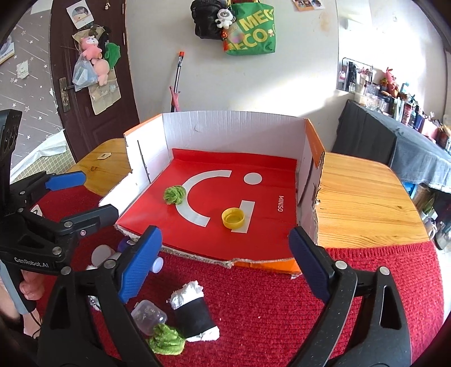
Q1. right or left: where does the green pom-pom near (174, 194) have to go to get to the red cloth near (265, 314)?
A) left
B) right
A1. B) right

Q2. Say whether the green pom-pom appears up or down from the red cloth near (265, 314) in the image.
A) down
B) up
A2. B) up

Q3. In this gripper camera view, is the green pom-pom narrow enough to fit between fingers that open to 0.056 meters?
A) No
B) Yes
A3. B) Yes

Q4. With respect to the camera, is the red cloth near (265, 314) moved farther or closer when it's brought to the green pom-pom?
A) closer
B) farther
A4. B) farther

